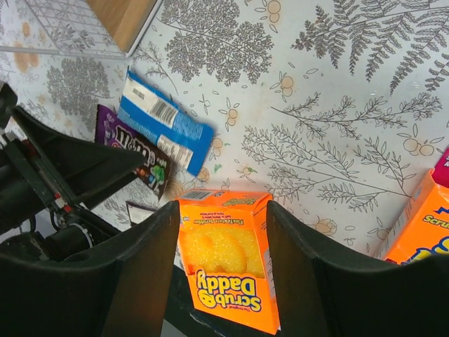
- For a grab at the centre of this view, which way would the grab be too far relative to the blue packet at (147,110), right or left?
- right
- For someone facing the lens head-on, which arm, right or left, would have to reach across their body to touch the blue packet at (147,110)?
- left
